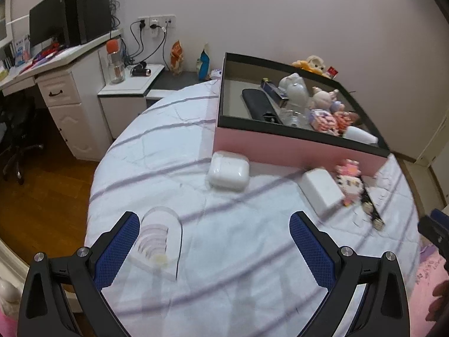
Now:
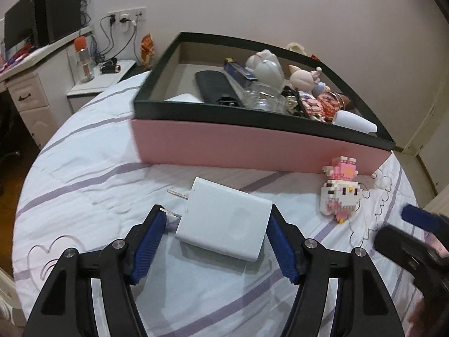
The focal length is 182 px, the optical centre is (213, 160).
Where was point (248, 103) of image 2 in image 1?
[284, 118]
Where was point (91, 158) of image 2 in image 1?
[172, 152]
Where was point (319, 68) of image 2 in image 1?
[336, 90]
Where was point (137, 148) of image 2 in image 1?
[212, 147]
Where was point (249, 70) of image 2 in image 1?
[282, 90]
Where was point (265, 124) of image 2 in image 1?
[300, 136]
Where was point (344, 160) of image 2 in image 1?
[349, 162]
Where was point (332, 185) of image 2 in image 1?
[340, 178]
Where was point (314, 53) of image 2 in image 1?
[332, 65]
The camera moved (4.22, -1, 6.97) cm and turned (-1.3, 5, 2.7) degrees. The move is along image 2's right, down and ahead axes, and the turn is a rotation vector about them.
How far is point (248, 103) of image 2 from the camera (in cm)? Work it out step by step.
Same point in image 1: (284, 118)
Lens distortion: too large to triangulate
Estimated depth ~ 19.8 cm
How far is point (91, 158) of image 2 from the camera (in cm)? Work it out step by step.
Same point in image 1: (172, 152)
Lens distortion: too large to triangulate
Estimated depth ~ 13.7 cm
